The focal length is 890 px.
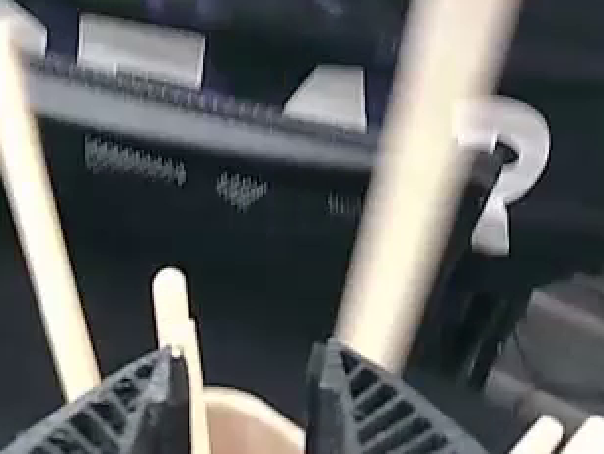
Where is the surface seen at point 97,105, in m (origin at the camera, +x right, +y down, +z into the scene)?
(-0.085, -0.050, 0.368)

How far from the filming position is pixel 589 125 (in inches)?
15.65

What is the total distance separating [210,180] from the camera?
0.39 meters

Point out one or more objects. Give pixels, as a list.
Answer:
- short stick [174, 328]
- thinner chopstick [36, 220]
- basket [251, 451]
- thick chopstick [441, 91]

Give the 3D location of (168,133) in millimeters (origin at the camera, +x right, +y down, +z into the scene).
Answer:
(-55, -39, 365)

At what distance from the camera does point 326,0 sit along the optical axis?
0.38 m

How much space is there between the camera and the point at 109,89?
1.206 feet

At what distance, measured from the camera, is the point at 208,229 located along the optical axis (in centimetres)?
40.7

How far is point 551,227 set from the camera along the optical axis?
41.7 cm

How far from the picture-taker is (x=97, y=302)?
405 millimetres

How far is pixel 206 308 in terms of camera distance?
0.41 m
